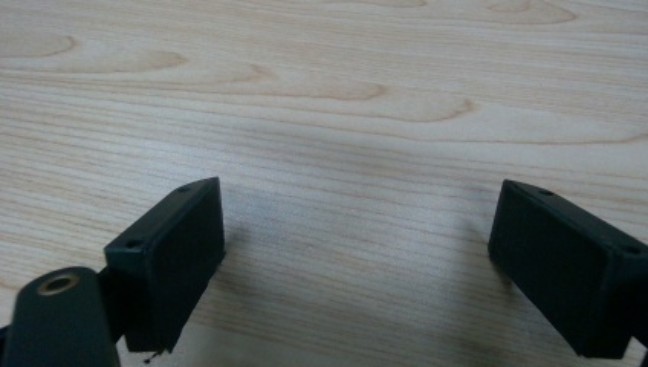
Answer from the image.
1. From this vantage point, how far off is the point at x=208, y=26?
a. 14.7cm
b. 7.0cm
a.
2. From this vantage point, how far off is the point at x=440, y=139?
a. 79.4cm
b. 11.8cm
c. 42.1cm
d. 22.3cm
b.
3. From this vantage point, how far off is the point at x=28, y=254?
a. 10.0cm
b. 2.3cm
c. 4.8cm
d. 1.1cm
a.
